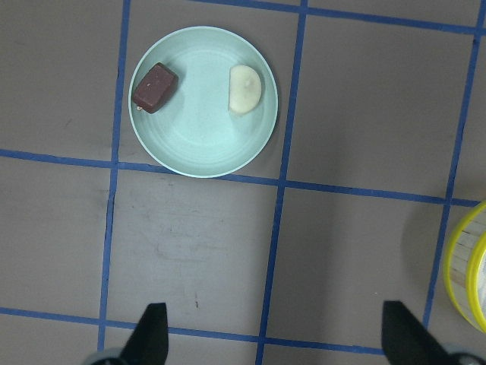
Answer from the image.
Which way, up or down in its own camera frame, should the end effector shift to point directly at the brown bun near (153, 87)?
up

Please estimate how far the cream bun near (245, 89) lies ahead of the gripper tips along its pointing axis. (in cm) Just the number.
31.1

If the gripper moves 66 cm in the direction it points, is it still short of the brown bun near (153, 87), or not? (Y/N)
N

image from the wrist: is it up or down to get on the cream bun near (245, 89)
up

